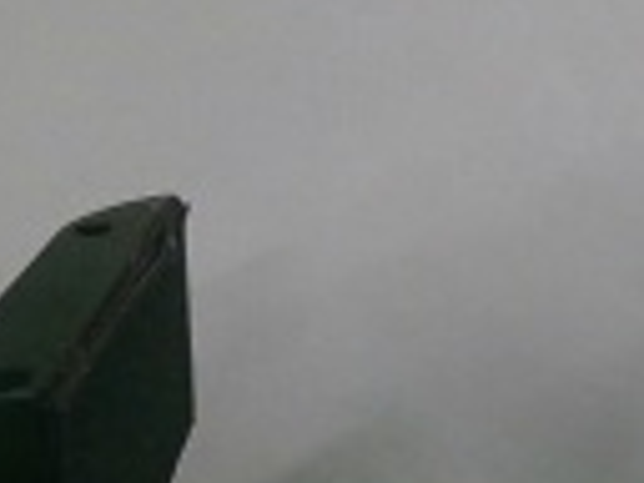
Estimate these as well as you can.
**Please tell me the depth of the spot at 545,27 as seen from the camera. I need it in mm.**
158 mm.

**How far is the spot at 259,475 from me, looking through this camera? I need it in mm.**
It's 121 mm away.

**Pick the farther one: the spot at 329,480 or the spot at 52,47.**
The spot at 52,47 is further.

